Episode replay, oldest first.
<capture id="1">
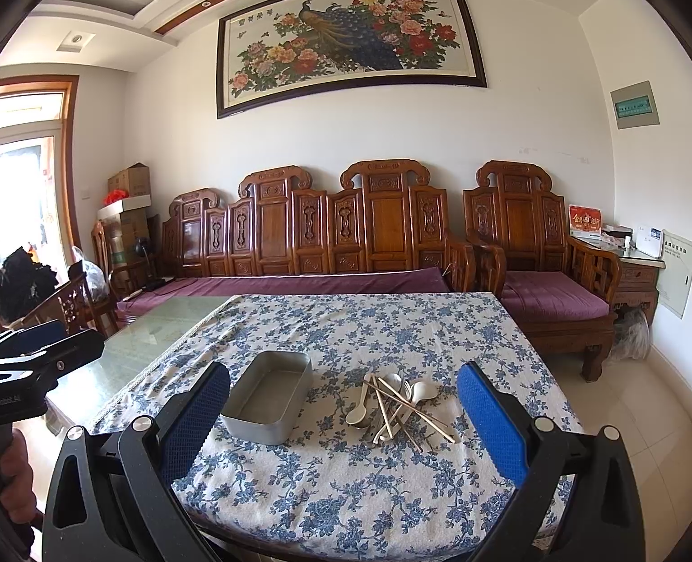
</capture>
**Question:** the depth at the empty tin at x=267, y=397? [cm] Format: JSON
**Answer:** {"answer_cm": 51}

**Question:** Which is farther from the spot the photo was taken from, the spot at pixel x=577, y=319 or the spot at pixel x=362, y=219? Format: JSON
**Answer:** {"answer": "spot at pixel x=362, y=219"}

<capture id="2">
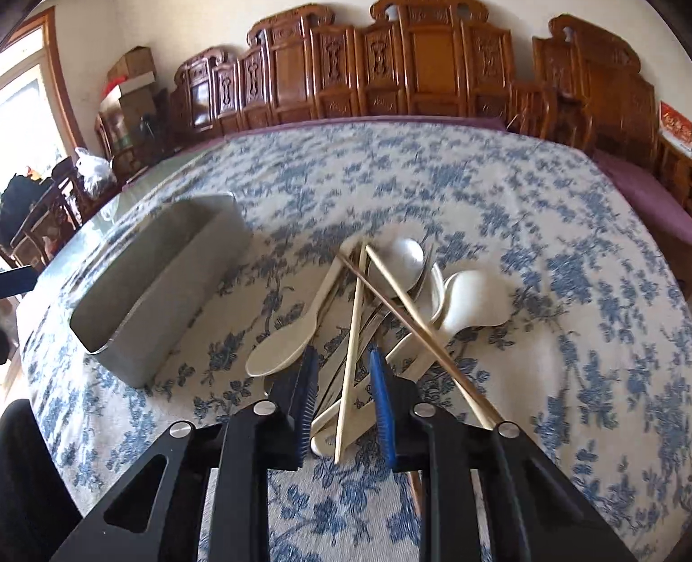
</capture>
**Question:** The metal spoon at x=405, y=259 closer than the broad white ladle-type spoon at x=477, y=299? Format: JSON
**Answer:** {"answer": false}

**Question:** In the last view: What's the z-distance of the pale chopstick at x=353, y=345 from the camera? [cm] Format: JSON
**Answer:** {"answer_cm": 16}

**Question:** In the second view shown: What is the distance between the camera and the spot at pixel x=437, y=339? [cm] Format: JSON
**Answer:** {"answer_cm": 16}

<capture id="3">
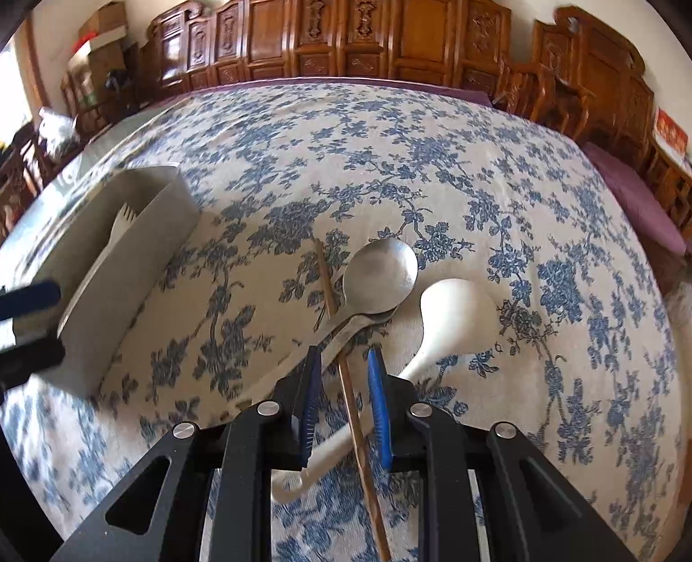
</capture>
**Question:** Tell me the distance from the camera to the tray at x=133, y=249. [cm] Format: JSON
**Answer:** {"answer_cm": 16}

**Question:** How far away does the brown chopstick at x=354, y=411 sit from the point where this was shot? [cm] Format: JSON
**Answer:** {"answer_cm": 13}

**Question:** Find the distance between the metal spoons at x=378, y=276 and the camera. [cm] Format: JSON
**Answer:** {"answer_cm": 17}

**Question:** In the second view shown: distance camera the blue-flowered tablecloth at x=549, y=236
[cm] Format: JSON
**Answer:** {"answer_cm": 23}

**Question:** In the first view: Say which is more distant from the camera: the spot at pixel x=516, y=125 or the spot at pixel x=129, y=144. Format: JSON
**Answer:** {"answer": "spot at pixel x=129, y=144"}

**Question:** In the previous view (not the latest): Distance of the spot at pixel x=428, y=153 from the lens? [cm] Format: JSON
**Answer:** {"answer_cm": 40}

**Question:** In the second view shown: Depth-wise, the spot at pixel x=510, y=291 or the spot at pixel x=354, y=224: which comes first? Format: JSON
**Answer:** {"answer": "spot at pixel x=510, y=291"}

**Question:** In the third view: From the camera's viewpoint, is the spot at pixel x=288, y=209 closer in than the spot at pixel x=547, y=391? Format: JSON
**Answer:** {"answer": false}

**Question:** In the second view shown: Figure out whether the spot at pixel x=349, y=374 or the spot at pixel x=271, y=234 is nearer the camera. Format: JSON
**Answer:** {"answer": "spot at pixel x=349, y=374"}

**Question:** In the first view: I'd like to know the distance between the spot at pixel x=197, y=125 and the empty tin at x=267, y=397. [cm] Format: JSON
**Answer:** {"answer_cm": 208}

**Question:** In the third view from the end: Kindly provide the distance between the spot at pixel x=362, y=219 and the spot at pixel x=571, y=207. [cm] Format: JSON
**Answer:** {"answer_cm": 138}

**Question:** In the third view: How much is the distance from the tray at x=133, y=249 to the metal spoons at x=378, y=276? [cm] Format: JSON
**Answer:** {"answer_cm": 17}

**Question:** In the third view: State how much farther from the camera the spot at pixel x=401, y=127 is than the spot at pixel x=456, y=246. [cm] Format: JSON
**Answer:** {"answer_cm": 13}

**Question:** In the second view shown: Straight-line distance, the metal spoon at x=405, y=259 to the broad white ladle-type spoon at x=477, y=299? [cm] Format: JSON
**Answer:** {"answer_cm": 6}

